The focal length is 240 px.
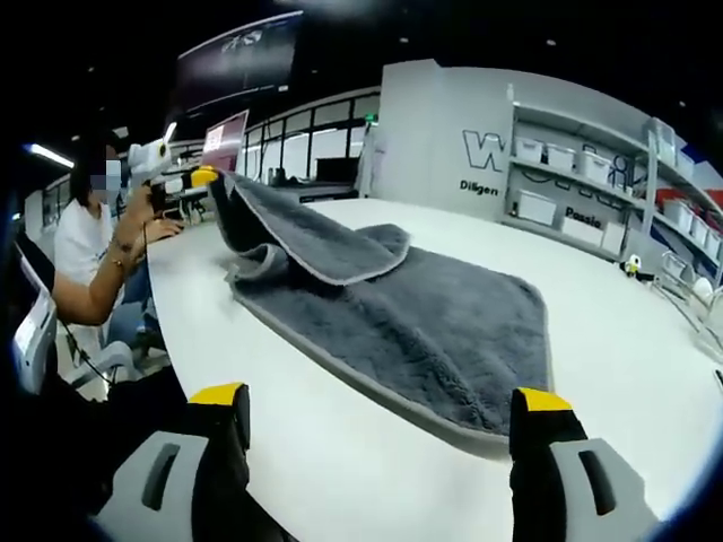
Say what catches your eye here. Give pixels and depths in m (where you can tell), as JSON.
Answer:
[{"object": "person", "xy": [89, 243]}, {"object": "towel", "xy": [429, 316], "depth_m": 0.240}]

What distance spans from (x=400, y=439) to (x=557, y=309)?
30.1 centimetres

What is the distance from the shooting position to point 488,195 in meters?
2.384

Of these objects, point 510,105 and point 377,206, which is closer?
point 377,206

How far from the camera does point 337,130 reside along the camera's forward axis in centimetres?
370.9

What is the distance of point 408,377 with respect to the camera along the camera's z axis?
0.536ft

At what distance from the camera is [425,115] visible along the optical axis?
237.3 cm

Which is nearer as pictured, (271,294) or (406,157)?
(271,294)

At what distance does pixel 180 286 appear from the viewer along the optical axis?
0.262 metres

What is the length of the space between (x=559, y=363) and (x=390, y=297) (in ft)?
0.667

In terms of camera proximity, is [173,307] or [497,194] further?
[497,194]

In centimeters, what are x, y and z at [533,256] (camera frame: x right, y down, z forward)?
(42.2, -6.2, 52.0)

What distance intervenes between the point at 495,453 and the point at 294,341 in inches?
6.99

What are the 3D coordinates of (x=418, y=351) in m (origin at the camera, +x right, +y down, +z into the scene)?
(0.037, 0.057, 0.182)

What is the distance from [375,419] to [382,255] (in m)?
0.251

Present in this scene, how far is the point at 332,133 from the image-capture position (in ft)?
12.418

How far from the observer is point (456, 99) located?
2140 mm

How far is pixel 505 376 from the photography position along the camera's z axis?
0.158m
